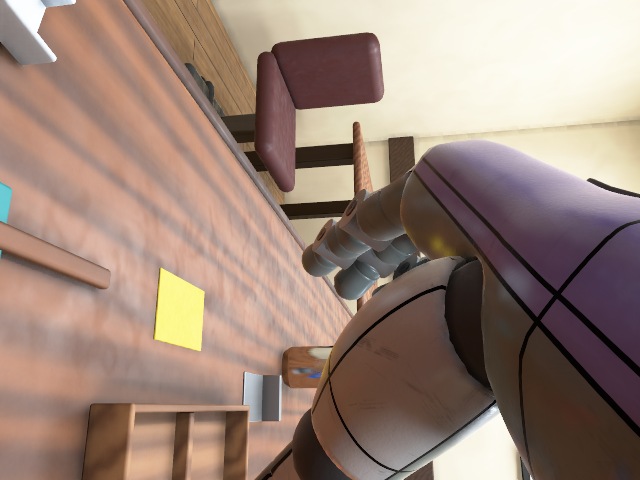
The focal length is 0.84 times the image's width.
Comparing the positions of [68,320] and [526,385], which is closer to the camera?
[526,385]

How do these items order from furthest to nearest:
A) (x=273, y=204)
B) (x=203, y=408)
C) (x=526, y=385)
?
(x=273, y=204) → (x=203, y=408) → (x=526, y=385)

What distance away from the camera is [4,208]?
10.92 inches

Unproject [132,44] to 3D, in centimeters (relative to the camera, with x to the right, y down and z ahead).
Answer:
(-14.9, -15.5, 43.1)

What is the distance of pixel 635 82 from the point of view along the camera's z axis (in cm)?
361.7

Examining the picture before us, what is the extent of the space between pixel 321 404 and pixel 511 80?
152.06 inches

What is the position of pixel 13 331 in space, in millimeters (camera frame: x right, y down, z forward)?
(-161, 48, 286)

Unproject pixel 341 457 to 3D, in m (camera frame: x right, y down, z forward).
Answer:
(0.004, 0.041, 0.103)

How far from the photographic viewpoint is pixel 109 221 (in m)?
0.384

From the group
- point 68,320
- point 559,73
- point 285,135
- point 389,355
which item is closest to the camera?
point 389,355

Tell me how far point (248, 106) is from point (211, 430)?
10.304 feet

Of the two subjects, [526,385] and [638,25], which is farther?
[638,25]

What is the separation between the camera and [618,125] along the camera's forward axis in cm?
409.9

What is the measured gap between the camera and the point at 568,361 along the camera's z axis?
0.063 metres

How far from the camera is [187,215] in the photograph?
0.522 meters

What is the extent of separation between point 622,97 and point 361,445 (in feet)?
14.345

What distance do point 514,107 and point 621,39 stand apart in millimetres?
840

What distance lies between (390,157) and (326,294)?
10.090 feet

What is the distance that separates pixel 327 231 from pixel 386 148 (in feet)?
13.981

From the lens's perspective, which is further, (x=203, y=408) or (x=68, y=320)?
(x=203, y=408)

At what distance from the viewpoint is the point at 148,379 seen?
0.429 meters

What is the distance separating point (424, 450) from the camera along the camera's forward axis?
0.096 meters

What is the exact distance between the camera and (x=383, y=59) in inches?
132.67
